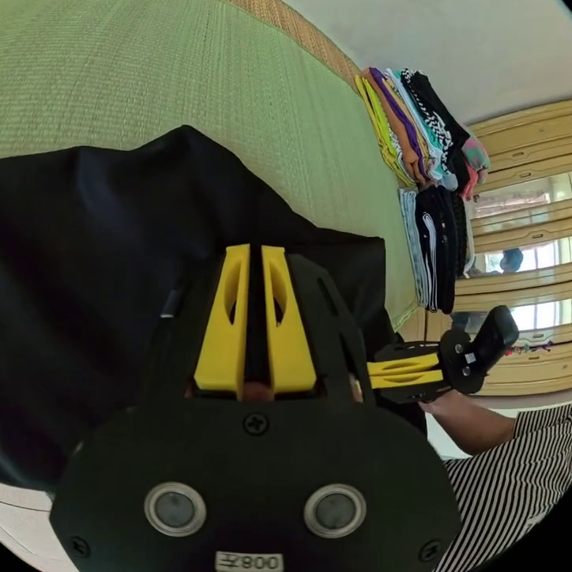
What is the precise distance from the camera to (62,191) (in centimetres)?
12.6

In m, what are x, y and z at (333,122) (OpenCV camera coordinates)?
(0.144, -0.437, 0.501)

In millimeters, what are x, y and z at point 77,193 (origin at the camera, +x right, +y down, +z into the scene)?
(-194, -82, 137)

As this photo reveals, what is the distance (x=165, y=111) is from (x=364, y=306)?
0.49 m

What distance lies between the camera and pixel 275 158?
13.55 inches

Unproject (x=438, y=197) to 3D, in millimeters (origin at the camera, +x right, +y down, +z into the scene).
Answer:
(628, -329, 740)

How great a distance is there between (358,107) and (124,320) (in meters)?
0.97

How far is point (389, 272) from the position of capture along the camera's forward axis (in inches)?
25.97

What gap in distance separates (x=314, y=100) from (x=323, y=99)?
0.06 meters

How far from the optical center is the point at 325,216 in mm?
432

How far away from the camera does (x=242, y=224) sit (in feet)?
0.84

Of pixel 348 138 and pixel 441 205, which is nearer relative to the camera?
pixel 348 138

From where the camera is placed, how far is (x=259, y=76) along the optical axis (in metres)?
0.32

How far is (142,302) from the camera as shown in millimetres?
192

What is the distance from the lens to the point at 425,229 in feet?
2.61

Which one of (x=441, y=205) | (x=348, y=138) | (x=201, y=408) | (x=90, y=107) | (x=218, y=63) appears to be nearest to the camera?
(x=201, y=408)

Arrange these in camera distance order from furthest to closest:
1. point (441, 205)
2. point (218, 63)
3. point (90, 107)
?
point (441, 205) → point (218, 63) → point (90, 107)

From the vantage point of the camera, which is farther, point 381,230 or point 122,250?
point 381,230

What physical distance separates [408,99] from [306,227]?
84.6 cm

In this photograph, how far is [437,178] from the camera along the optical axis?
88.2 cm

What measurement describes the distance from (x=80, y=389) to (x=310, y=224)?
381 millimetres

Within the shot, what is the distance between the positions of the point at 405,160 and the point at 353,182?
0.42 metres

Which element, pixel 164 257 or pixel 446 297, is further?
pixel 446 297
